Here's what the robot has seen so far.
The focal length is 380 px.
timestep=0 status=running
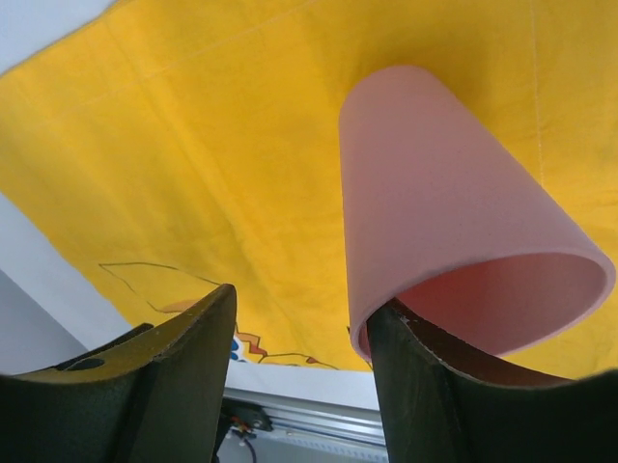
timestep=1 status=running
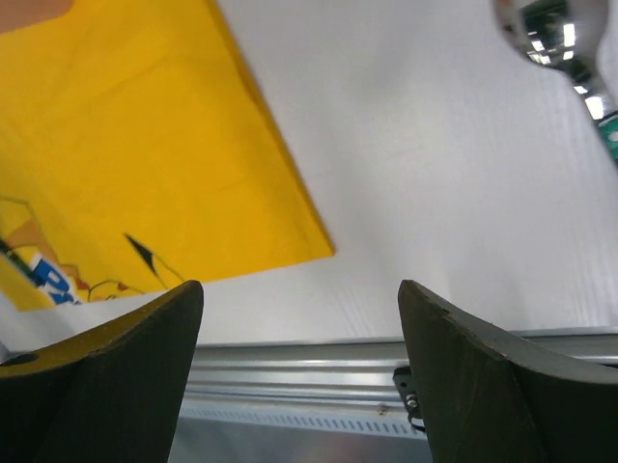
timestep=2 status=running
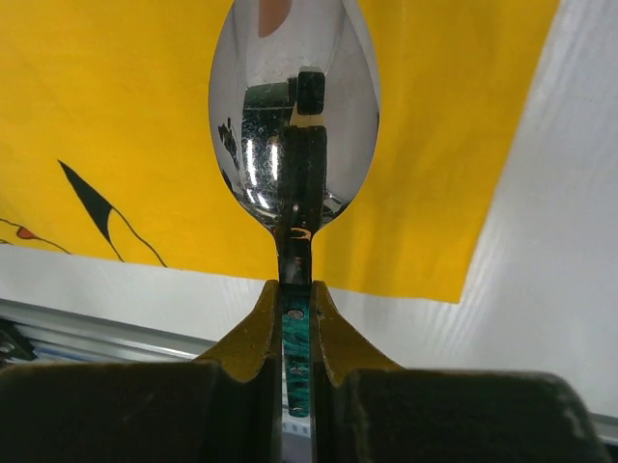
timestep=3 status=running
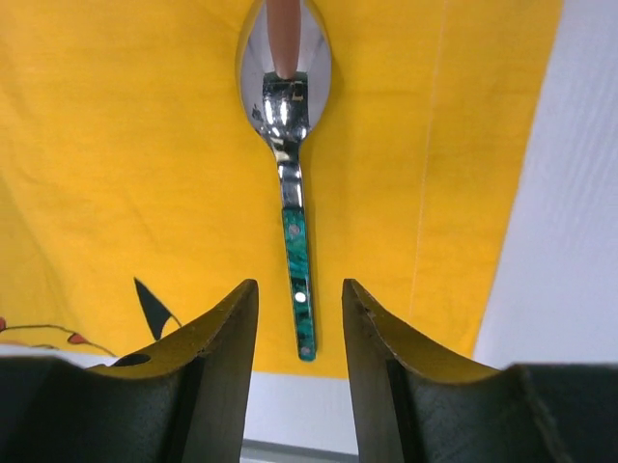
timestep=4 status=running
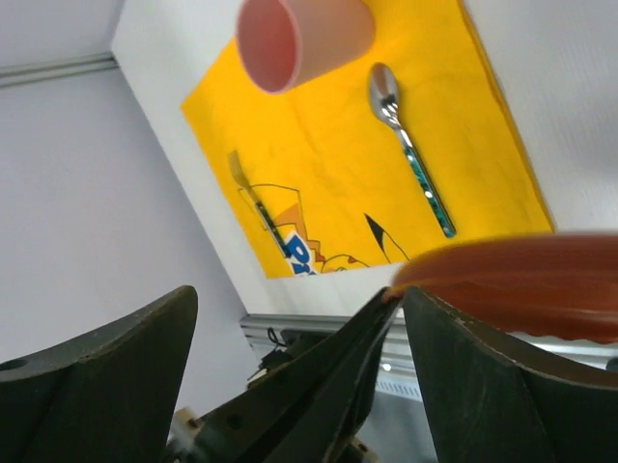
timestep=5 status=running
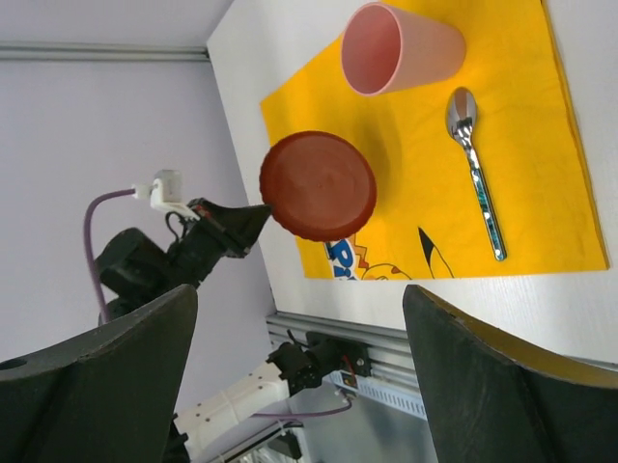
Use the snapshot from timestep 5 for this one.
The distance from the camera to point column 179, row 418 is 629 mm.
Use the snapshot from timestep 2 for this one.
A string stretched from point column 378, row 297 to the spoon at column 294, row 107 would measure 152 mm.
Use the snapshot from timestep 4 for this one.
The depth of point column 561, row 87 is 304 mm.
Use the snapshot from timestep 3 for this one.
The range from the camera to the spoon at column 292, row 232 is 201 mm.
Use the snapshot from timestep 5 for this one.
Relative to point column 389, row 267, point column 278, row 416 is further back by 386 mm.
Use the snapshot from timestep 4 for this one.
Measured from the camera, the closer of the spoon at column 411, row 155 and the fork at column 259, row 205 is the spoon.
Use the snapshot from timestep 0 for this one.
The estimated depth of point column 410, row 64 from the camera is 200 mm.
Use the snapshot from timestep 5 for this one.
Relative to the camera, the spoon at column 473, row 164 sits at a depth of 446 mm.
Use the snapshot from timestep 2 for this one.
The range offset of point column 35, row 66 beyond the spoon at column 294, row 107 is 70 mm.
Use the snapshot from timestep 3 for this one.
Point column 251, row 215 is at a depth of 209 mm.
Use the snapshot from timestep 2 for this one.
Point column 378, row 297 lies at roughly 221 mm from the camera.
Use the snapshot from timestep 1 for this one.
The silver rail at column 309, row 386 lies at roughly 441 mm from the camera.
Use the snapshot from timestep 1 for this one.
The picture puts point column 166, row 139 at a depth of 303 mm.
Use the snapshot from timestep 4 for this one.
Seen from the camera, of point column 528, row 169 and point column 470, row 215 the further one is point column 470, row 215.
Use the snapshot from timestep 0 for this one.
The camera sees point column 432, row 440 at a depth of 71 mm.
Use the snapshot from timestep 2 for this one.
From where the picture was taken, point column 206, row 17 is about 133 mm away.
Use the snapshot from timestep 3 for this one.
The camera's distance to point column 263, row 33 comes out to 157 mm.
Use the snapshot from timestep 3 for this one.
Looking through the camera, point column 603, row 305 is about 206 mm away.
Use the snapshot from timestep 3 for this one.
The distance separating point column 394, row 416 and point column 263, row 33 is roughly 151 mm.
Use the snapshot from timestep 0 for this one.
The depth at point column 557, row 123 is 196 mm.
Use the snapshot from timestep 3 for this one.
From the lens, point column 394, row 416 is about 65 mm away.
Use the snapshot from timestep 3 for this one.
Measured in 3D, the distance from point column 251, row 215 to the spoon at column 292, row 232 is 26 mm.
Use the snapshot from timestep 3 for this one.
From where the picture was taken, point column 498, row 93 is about 160 mm away.
